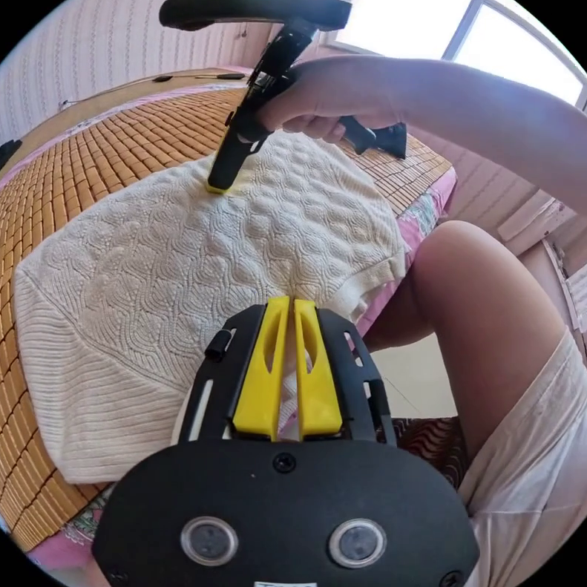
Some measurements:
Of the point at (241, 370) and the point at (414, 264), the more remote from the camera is the point at (414, 264).
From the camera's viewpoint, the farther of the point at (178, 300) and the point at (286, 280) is the point at (286, 280).
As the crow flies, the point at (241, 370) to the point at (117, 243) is 18 centimetres.
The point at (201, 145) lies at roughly 30 centimetres from the camera.
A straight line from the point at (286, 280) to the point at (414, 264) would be 24 centimetres long.
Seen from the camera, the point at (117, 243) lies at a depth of 16 centimetres.
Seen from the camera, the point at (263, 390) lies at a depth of 7 centimetres.
